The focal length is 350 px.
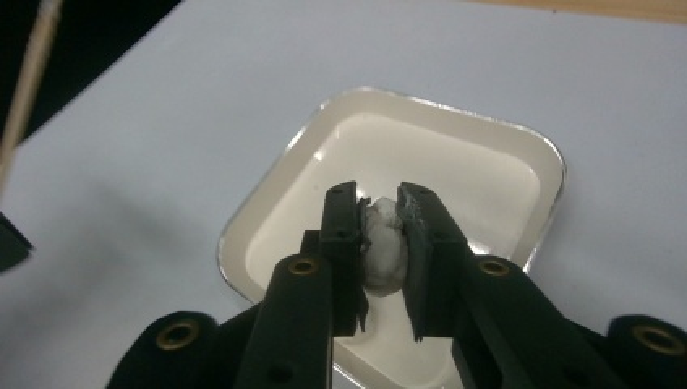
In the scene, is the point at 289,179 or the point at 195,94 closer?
the point at 289,179

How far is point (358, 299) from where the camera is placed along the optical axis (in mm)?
82

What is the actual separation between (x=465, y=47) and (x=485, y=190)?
122mm

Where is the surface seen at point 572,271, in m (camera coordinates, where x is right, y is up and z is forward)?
(0.106, -0.036, 0.162)

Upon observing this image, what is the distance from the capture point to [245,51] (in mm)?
335

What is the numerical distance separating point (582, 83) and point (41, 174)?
0.445 metres

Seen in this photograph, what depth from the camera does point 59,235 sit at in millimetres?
275

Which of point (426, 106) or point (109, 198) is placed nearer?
point (426, 106)

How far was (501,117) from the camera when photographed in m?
0.215

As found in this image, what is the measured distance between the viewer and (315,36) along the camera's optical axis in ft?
1.034

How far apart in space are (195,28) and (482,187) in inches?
14.06

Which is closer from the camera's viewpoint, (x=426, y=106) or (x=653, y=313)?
(x=653, y=313)

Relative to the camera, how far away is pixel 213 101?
308mm

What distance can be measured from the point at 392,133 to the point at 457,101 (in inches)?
1.90

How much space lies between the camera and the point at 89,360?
0.209 metres

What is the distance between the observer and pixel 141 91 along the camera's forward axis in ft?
1.152

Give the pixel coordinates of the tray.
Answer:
(486, 153)

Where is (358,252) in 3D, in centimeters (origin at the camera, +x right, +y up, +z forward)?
(0.4, -1.3, 8.1)
